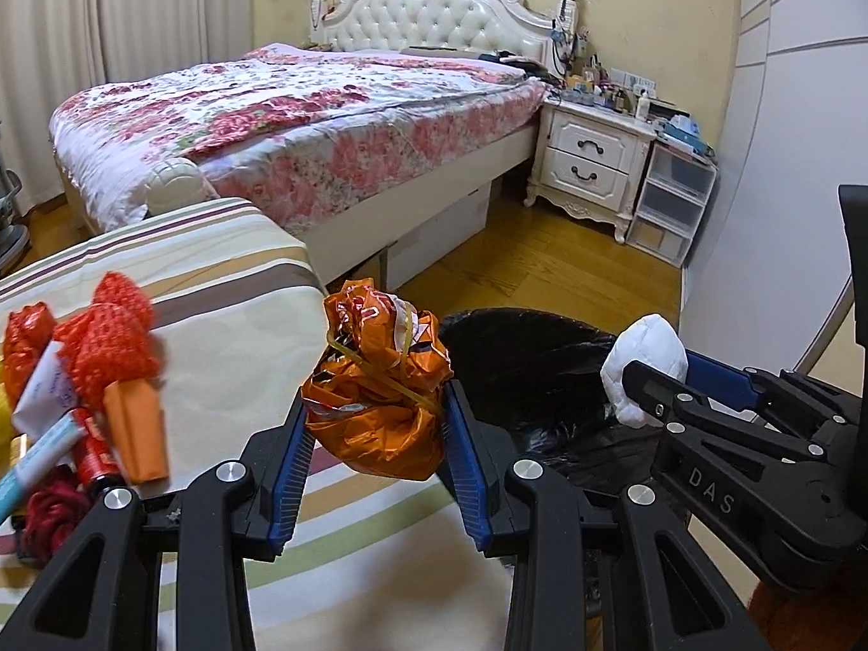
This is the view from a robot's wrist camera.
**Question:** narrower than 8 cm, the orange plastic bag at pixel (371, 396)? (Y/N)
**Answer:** Y

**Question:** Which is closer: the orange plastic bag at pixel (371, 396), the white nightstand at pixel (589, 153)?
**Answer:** the orange plastic bag

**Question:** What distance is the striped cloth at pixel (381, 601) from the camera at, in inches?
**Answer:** The striped cloth at pixel (381, 601) sits about 4.6 in away.

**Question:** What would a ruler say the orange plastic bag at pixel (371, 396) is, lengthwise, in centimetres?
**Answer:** I'd put the orange plastic bag at pixel (371, 396) at 5.1 cm.

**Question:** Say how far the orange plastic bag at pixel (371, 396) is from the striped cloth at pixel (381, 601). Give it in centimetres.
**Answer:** roughly 8.9 cm

